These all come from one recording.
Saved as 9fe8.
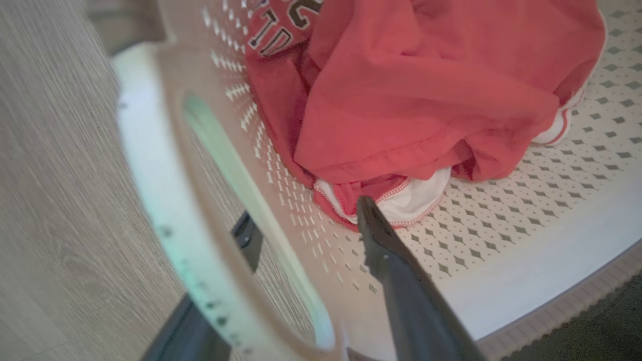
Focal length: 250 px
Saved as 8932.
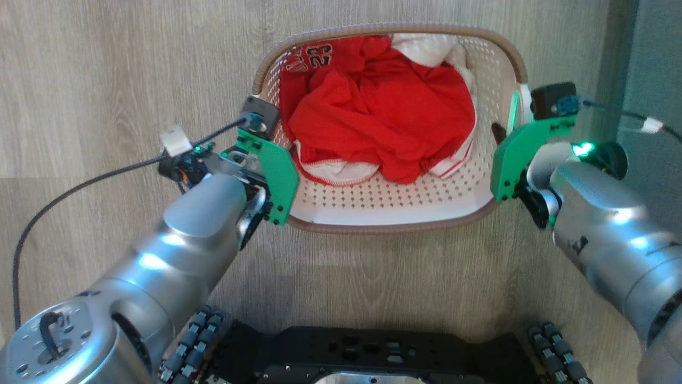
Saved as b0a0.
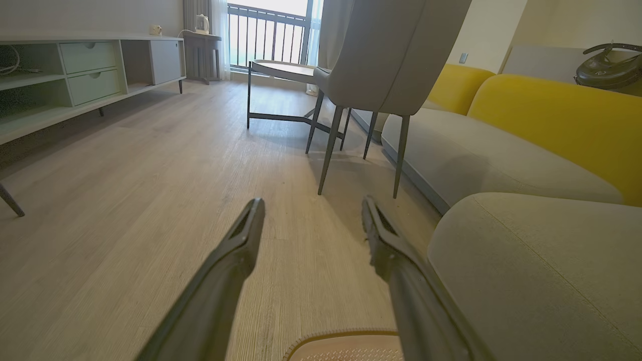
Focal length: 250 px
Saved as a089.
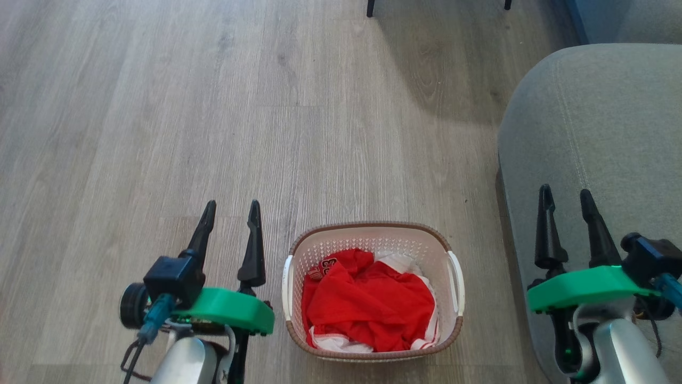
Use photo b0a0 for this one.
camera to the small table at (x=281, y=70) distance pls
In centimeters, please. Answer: The camera is 142.1 cm from the small table at (x=281, y=70).
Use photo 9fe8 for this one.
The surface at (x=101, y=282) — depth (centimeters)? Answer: Roughly 24.5 cm.
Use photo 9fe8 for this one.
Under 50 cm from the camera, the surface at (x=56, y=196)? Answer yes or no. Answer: yes
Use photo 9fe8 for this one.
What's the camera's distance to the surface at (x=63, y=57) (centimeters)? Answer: It's about 19.8 cm away.
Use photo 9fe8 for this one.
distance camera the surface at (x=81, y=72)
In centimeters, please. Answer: I'd say 20.2 cm.
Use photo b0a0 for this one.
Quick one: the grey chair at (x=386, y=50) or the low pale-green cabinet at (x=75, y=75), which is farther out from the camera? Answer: the low pale-green cabinet
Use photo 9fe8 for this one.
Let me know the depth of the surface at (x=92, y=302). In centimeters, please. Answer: I'd say 24.8 cm.
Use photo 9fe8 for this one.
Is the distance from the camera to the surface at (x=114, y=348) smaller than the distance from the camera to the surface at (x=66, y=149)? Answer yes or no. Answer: no
